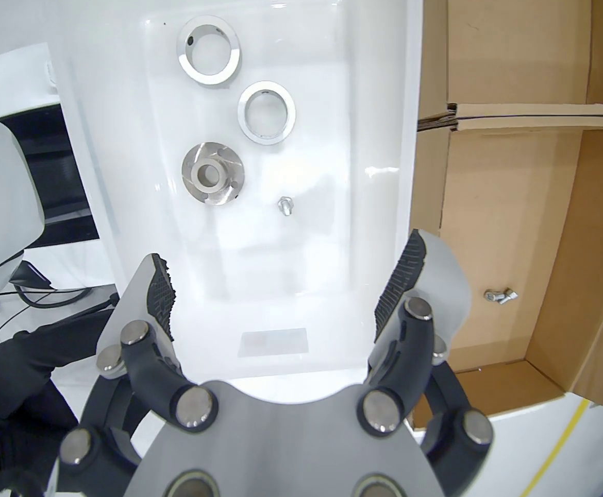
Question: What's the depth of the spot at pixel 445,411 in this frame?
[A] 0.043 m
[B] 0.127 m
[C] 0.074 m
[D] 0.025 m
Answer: [C] 0.074 m

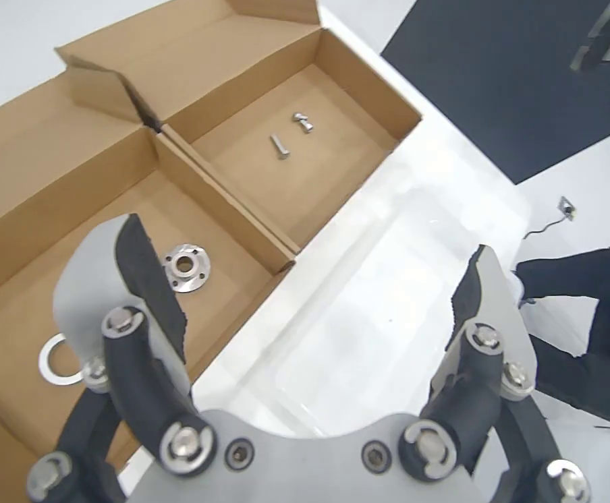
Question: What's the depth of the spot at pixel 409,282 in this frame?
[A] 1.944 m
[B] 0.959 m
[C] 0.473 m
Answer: [C] 0.473 m

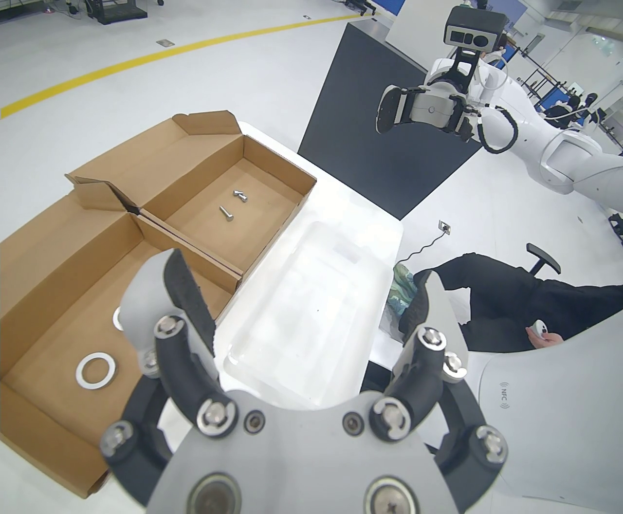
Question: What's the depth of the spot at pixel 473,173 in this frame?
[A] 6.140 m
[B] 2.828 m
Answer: [B] 2.828 m

